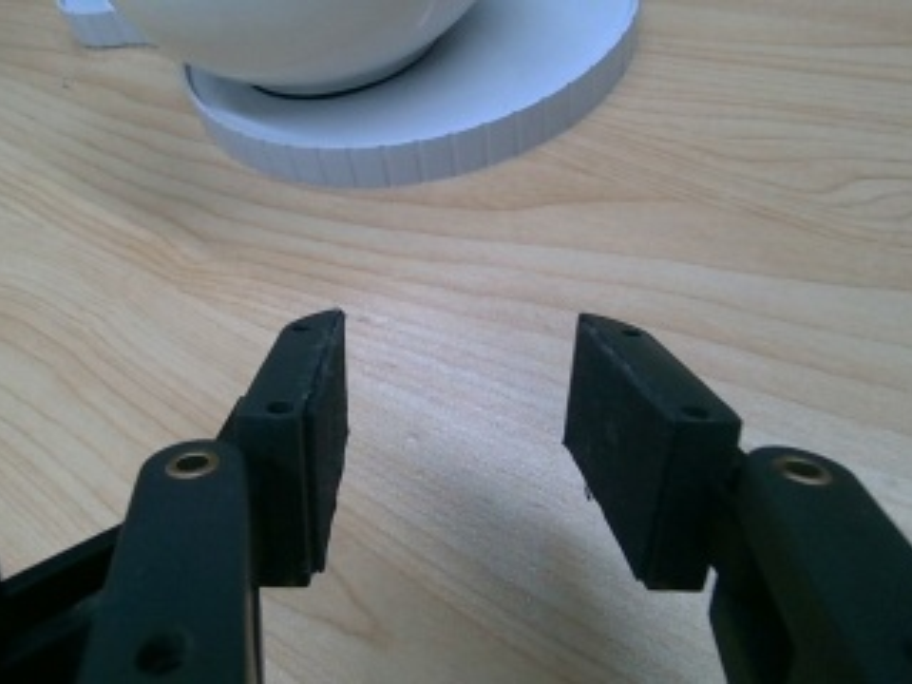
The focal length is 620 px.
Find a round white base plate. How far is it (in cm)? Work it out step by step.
Position in the image: (525, 64)
Edges: (221, 143), (630, 52)
Span in the image = sqrt((630 - 221)**2 + (143 - 52)**2) = 419 px
Actual span ~ 13.7 cm
Depth = focal length * actual span / span in the image = 620 * 13.7 / 419 = 20.3 cm
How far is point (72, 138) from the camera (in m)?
0.24
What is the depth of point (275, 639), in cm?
12.2
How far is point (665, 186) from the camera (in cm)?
17.3
